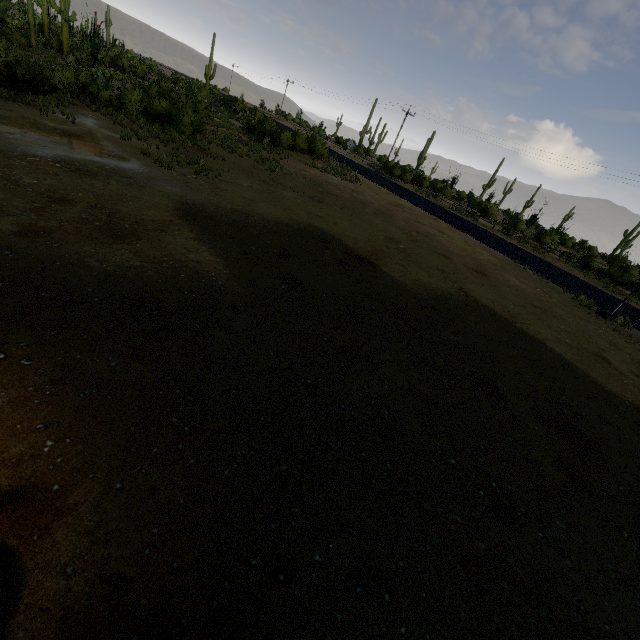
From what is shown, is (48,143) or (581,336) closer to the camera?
(48,143)

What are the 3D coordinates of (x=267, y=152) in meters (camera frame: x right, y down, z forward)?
(-3.92, -12.52, 23.92)

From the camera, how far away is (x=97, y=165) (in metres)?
9.70

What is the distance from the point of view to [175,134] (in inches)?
637

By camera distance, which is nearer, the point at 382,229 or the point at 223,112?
the point at 382,229

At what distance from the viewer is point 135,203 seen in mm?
8227

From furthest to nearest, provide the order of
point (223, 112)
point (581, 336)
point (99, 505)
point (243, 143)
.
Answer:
point (223, 112) → point (243, 143) → point (581, 336) → point (99, 505)

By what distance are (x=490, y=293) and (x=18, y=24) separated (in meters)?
58.0

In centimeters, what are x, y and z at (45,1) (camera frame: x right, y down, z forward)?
(-3656, -4243, 4262)

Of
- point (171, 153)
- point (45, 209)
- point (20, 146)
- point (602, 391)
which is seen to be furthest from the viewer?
point (171, 153)

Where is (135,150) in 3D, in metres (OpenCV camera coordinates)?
(-7.47, -6.87, 12.96)

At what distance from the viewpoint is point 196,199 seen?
33.2ft

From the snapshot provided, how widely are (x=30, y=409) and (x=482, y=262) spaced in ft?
60.1

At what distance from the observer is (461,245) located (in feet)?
61.9

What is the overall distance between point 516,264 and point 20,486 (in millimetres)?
22636

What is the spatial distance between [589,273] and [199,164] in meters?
29.9

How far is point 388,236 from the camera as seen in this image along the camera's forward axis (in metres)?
15.0

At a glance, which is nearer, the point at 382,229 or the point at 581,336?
the point at 581,336

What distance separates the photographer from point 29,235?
5.64 metres

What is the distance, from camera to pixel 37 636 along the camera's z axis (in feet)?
6.47

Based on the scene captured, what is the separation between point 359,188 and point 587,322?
17.0 m

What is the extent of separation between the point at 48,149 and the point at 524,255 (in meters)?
27.4

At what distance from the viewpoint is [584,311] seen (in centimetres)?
1509
